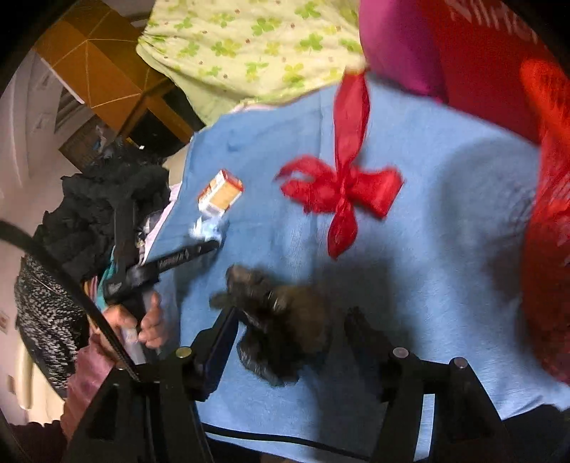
How far from pixel x=331, y=263 is pixel x=198, y=288? Report lengths in cm. No need to be exact.
=> 21
Estimate, in the real 3D scene, the distance from pixel x=434, y=268 to pixel x=255, y=141. Report lengths in cm. No need to be exact.
=> 50
How far off is pixel x=428, y=340 from pixel x=297, y=133? Report lengths in cm. No need to be exact.
=> 41
So is pixel x=255, y=141 further from the camera than 70 cm, would you say?
=> no
